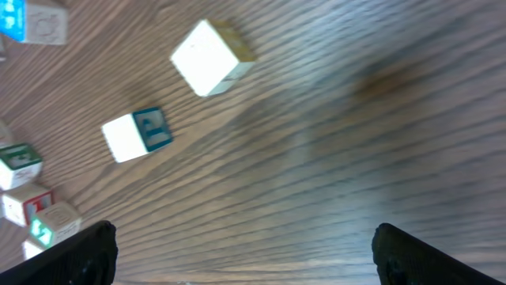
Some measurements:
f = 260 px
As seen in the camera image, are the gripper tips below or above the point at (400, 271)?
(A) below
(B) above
(B) above
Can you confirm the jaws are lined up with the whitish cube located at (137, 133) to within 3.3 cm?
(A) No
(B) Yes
(A) No
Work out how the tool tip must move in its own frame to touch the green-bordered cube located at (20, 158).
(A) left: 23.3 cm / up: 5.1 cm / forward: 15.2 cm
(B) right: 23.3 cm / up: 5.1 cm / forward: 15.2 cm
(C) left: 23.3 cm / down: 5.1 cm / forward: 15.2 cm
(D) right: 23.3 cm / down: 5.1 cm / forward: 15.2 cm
(C) left: 23.3 cm / down: 5.1 cm / forward: 15.2 cm
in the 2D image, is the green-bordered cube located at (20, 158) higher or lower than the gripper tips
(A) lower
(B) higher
(B) higher
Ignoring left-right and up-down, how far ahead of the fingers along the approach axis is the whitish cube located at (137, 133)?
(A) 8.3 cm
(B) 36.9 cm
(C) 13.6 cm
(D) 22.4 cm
(A) 8.3 cm
